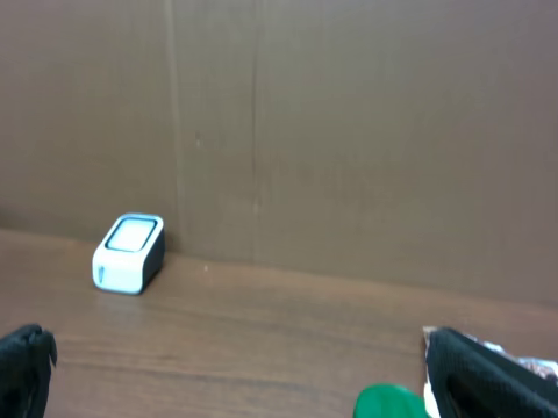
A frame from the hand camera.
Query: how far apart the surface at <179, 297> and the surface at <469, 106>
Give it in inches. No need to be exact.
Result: 20
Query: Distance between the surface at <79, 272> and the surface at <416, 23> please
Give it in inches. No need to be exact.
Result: 26
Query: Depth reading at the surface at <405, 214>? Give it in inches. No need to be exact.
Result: 24
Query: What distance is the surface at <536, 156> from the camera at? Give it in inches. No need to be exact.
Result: 22
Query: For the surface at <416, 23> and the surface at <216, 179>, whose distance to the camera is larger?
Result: surface at <216, 179>
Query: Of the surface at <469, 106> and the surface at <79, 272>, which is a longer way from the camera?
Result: surface at <79, 272>
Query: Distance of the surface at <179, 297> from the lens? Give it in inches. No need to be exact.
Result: 23
